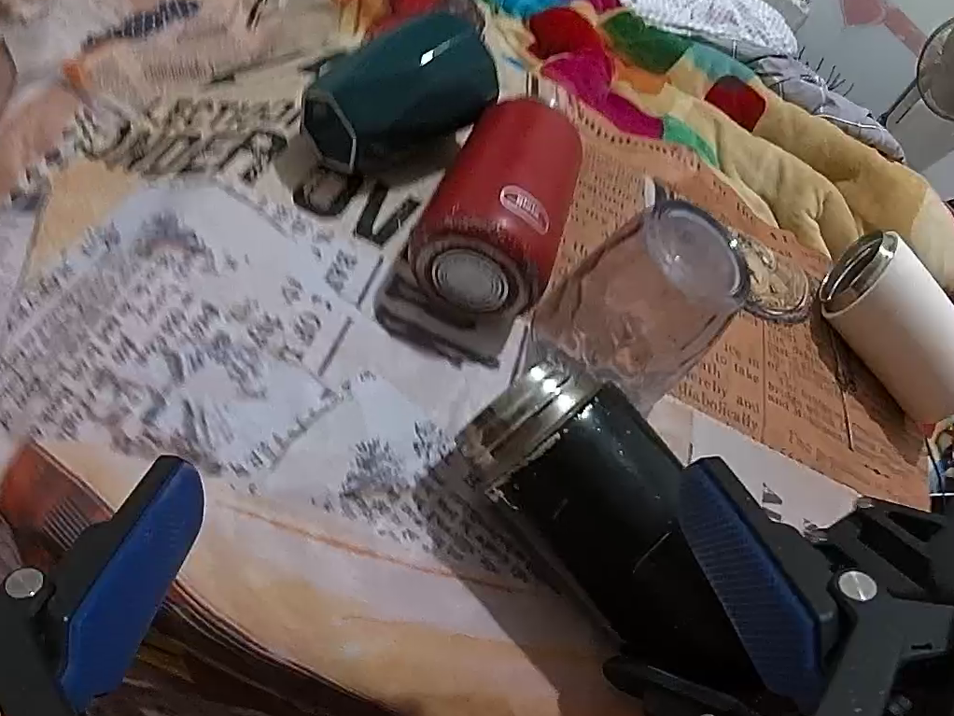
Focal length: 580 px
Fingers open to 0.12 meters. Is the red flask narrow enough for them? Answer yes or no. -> yes
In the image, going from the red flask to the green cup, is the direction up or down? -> up
